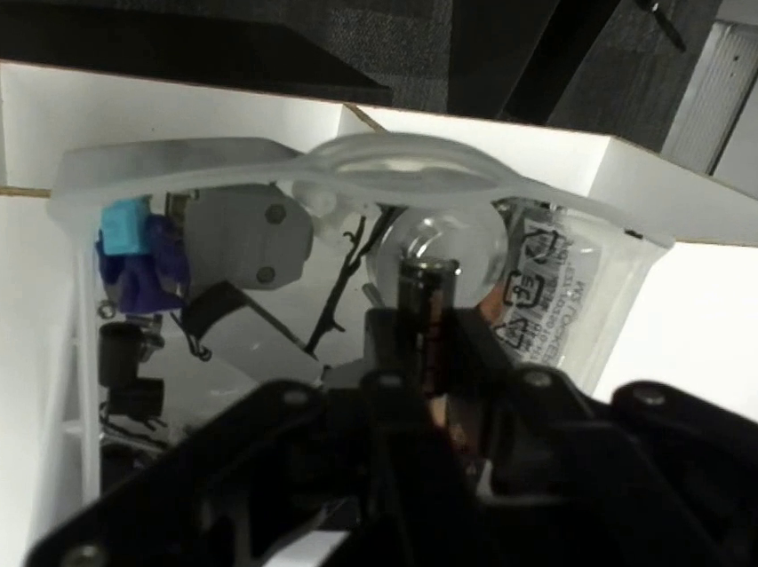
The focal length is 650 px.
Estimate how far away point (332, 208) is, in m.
0.17
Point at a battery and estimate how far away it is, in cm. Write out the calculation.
Position in the image: (426, 273)
Edges: (398, 323), (446, 328)
Size in the image = √((446 − 398)² + (328 − 323)²) = 48 px
True size ≈ 1.2 cm
Depth = focal length × true size / size in the image = 650 × 1.2 / 48 = 16.2 cm
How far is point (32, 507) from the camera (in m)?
0.35
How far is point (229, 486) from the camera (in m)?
0.10
